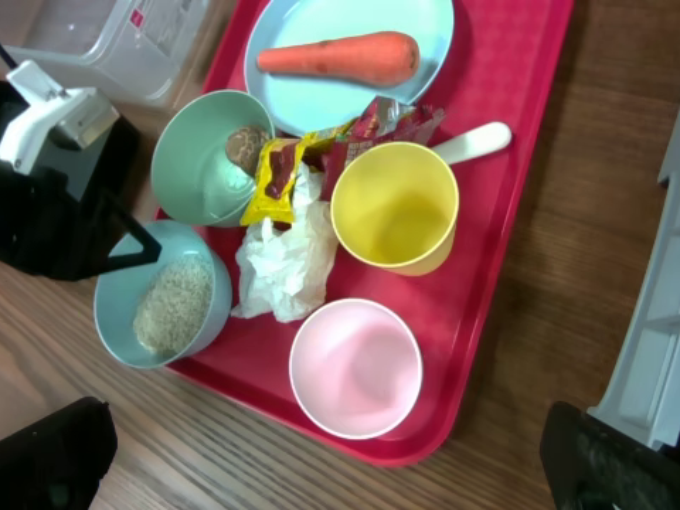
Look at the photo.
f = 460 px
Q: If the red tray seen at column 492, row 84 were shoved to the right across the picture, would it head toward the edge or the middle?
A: the edge
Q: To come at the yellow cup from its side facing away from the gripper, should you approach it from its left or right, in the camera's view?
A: right
